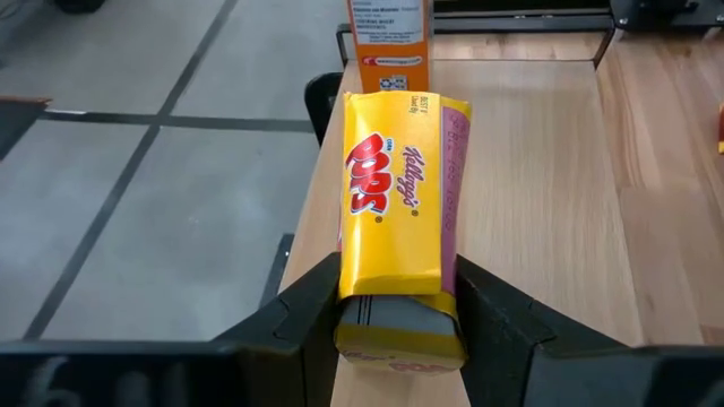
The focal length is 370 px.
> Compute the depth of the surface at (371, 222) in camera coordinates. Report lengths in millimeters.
Approximately 88mm.
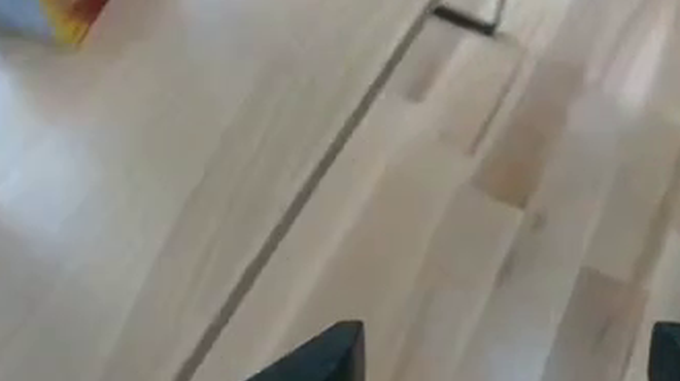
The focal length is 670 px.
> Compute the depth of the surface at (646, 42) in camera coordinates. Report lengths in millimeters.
Approximately 480mm.
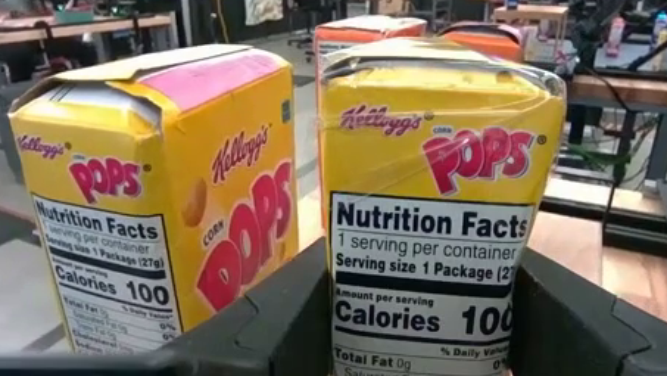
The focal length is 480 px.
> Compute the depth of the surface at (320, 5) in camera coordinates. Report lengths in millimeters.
Approximately 5694mm.
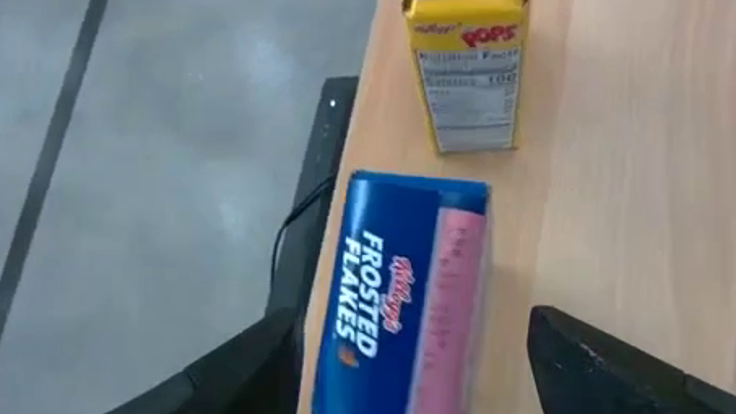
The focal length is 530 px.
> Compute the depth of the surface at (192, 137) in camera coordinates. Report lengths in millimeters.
Approximately 1550mm.
